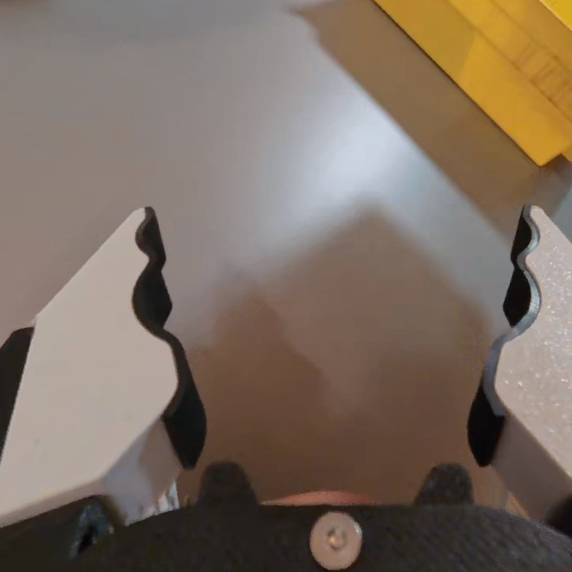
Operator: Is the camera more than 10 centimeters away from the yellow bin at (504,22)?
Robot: Yes.
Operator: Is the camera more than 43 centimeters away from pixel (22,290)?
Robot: No.
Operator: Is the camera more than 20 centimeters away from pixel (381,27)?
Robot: Yes.
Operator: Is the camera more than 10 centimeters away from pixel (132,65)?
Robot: Yes.
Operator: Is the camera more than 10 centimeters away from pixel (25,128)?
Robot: Yes.
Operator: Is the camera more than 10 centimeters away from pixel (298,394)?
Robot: Yes.
